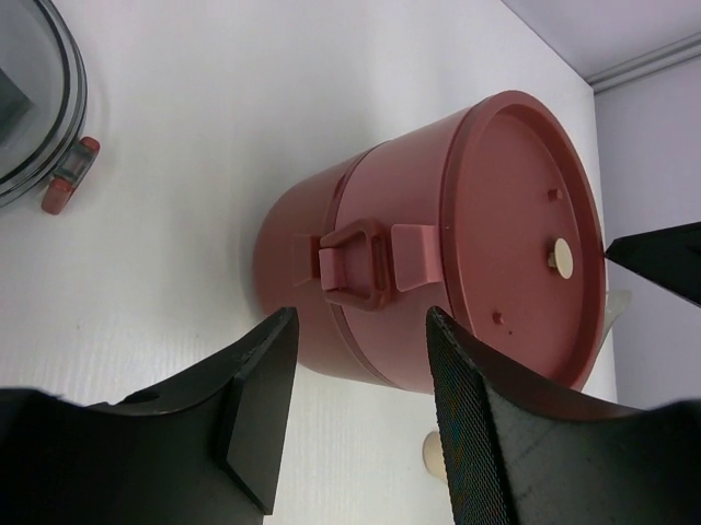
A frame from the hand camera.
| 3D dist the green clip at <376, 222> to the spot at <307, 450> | no green clip in this image |
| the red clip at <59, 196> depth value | 0.193 m |
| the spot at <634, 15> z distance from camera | 0.611 m |
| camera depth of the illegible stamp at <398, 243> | not in view |
